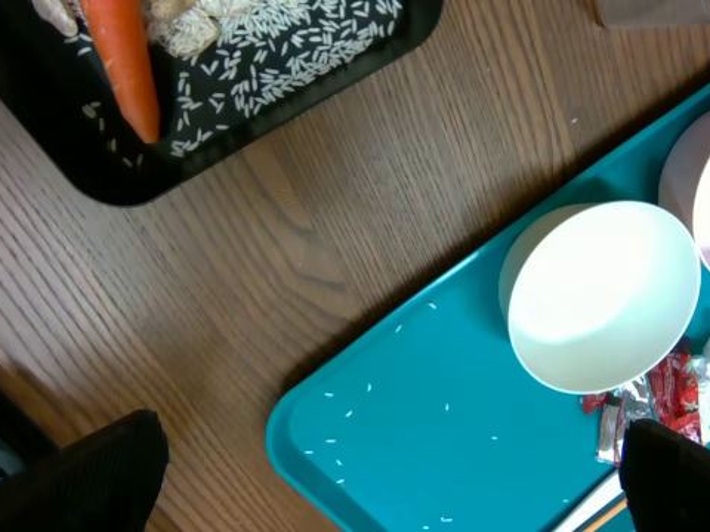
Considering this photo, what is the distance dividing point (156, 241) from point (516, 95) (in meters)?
0.22

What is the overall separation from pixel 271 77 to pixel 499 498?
1.103 ft

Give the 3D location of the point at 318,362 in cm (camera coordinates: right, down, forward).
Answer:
(-2.2, 6.2, 31.0)

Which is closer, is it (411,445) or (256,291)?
(256,291)

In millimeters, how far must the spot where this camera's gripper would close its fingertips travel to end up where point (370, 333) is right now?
193

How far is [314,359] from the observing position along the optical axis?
0.31 meters

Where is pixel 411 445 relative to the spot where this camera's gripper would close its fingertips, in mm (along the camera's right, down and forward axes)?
(33, 92, 240)

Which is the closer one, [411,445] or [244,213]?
[244,213]

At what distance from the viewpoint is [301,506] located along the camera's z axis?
0.35 metres

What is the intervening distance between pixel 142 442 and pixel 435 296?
0.23 meters

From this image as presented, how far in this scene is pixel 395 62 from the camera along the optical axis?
0.25 m

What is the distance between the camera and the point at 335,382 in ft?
1.02

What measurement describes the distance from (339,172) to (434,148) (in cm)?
5.5

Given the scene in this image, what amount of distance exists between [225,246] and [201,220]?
0.061 feet

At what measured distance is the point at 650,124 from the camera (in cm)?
26.3

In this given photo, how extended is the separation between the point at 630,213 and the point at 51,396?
13.81 inches

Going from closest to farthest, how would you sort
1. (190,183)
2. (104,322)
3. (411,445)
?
1. (190,183)
2. (104,322)
3. (411,445)

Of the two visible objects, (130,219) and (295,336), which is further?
(295,336)

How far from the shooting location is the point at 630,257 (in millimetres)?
288

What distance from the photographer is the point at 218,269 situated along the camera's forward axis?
0.28 meters

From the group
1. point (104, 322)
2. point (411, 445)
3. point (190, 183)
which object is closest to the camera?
point (190, 183)

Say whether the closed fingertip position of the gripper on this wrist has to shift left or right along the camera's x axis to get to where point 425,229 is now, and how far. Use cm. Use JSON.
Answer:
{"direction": "right", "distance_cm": 3.5}

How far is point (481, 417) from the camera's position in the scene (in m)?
0.33

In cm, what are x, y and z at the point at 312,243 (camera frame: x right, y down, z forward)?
(-2.4, -1.3, 28.2)

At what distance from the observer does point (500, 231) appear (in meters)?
0.28

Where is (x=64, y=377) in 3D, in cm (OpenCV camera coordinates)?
(-16.9, 6.5, 29.4)

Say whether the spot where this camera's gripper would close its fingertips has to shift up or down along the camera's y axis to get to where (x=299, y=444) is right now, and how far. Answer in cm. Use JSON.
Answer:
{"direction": "down", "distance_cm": 8.5}
